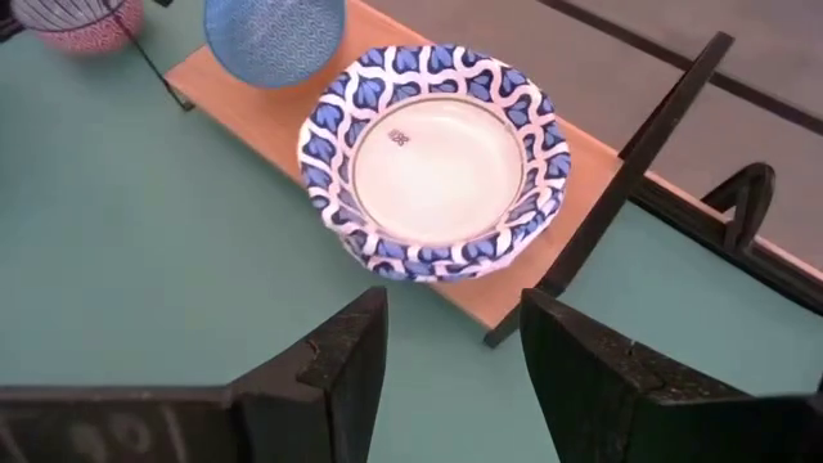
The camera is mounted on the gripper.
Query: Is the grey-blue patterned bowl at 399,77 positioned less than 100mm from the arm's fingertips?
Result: nope
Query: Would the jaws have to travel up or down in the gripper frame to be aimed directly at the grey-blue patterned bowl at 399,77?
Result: up
